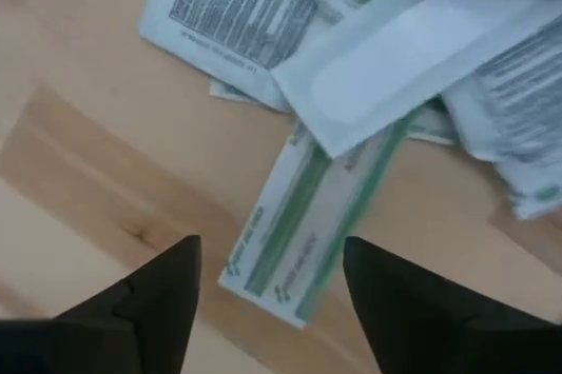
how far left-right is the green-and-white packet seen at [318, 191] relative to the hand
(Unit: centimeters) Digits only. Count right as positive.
1.6
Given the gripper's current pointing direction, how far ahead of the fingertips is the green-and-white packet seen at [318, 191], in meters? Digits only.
0.014
